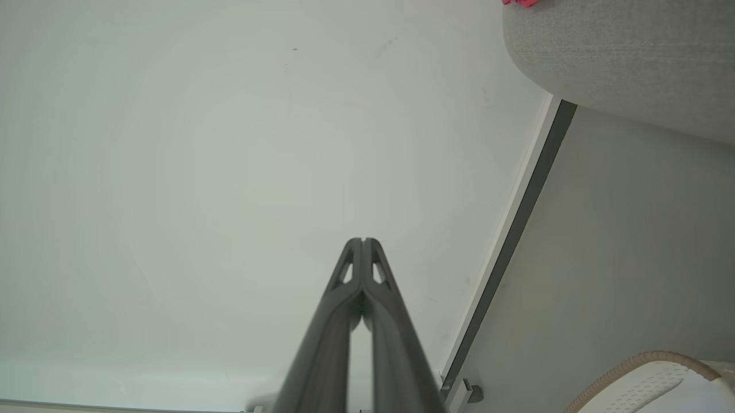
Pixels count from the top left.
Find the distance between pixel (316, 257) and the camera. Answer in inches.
29.5 in
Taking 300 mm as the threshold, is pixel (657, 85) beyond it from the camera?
no
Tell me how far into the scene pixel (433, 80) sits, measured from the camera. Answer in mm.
544 mm
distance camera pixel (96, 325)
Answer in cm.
82.6 cm
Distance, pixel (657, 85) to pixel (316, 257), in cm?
68.3 cm
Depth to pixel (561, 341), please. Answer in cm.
60.3 cm
